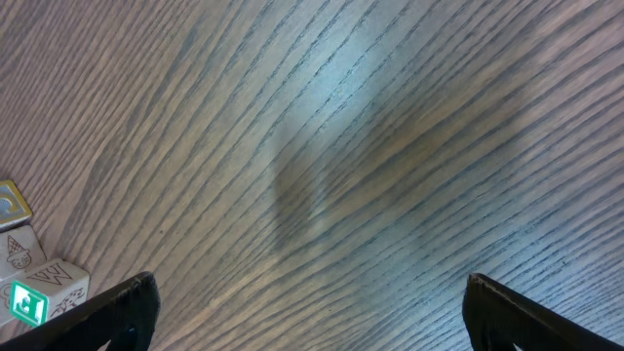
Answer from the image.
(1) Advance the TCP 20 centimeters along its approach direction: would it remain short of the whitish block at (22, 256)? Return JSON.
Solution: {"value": false}
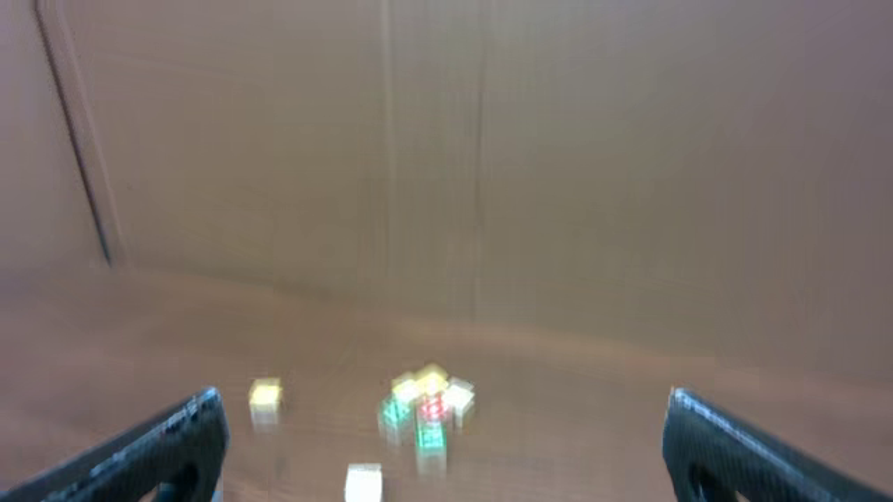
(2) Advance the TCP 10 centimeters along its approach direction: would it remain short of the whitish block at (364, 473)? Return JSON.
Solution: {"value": true}
